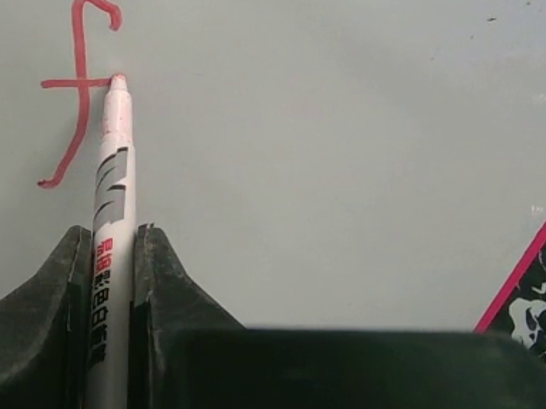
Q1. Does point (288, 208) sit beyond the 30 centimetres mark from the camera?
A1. no

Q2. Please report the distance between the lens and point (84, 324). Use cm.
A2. 10.8 centimetres

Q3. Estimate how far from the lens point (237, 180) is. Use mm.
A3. 217 millimetres

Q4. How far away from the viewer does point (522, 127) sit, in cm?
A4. 24.2 centimetres

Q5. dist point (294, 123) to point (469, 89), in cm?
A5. 6.1 centimetres

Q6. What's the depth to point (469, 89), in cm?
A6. 22.2 centimetres

